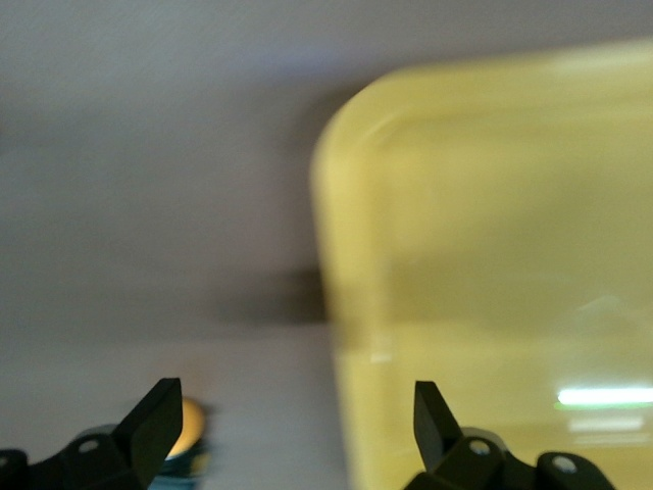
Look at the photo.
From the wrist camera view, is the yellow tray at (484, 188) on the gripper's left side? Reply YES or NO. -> NO
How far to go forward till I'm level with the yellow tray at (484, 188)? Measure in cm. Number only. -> 2.6
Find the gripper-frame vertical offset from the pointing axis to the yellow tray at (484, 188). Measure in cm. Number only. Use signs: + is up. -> 8.4
